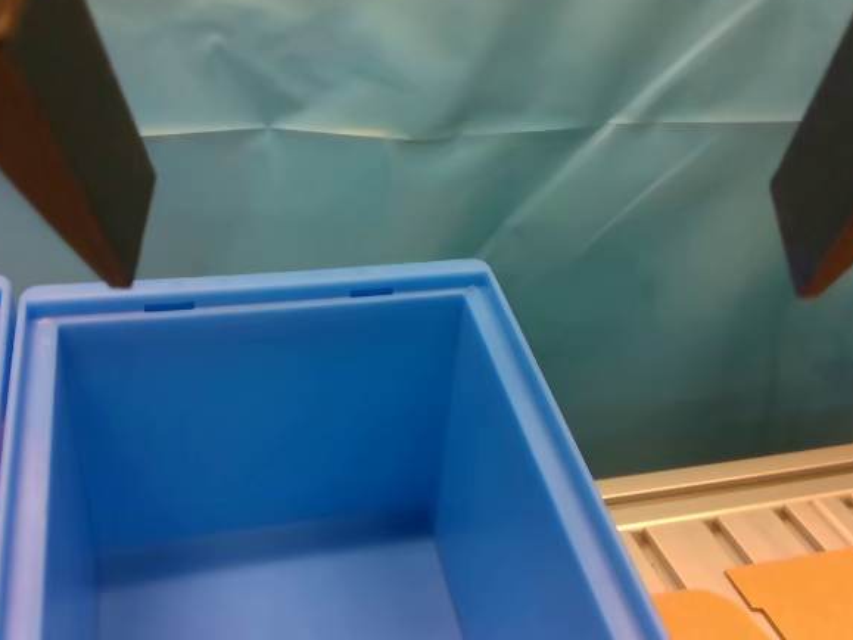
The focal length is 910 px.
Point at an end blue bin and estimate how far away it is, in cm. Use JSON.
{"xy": [317, 454], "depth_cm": 34.6}
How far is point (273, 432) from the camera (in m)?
0.332
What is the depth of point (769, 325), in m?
0.593
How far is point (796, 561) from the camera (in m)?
0.429
